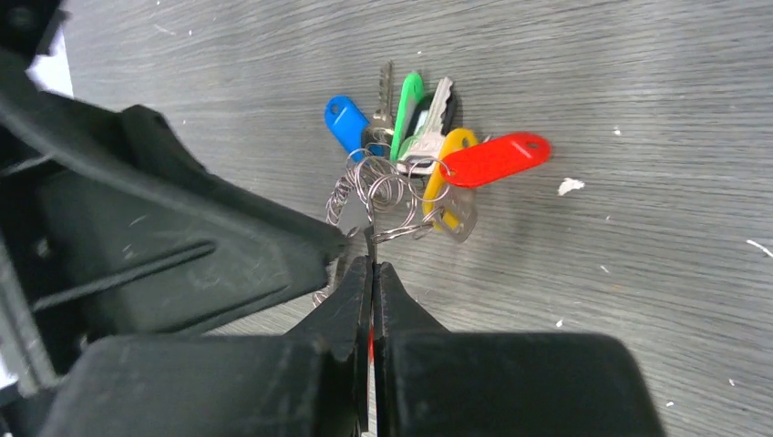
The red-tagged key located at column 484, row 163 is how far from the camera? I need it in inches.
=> 6.2 in
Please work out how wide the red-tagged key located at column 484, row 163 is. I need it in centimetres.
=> 1.6 cm
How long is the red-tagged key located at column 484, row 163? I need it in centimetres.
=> 4.8 cm
